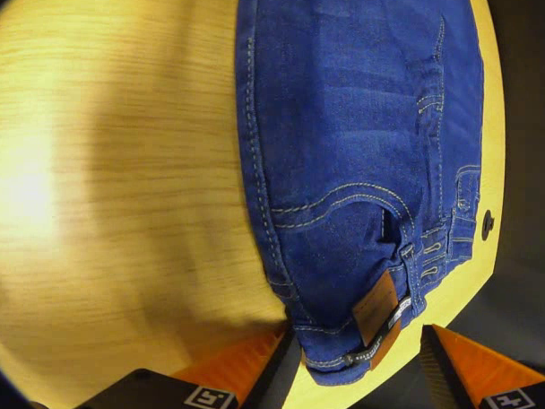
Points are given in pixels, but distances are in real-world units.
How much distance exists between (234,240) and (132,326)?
59 mm

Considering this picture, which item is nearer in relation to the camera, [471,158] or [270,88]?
[270,88]

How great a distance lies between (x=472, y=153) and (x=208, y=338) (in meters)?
0.311

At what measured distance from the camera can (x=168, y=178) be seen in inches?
3.80

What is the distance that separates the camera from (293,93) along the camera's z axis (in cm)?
10.5

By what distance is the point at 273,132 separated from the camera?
0.105m

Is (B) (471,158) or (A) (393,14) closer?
(A) (393,14)

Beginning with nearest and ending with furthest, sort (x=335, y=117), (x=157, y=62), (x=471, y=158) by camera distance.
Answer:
(x=157, y=62)
(x=335, y=117)
(x=471, y=158)

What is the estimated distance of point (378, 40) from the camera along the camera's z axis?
0.120 metres

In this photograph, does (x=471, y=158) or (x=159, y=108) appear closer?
(x=159, y=108)

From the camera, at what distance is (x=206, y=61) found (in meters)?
0.093

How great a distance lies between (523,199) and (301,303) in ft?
1.658

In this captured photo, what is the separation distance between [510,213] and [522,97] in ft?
0.840

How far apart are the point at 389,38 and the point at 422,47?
0.164 ft

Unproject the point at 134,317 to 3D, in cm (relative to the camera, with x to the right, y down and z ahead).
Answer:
(-5.6, 4.7, 9.3)

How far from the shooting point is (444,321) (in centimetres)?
30.1

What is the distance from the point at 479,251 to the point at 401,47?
0.376 metres

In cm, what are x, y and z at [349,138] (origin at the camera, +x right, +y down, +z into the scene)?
(3.4, -3.4, 12.5)

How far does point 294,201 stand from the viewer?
0.366 feet

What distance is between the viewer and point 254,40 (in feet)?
0.308

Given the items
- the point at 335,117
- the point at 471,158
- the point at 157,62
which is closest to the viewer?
the point at 157,62

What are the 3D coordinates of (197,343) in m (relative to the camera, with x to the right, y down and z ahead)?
(-0.037, 0.066, 0.109)

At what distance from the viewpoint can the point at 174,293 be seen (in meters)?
0.102
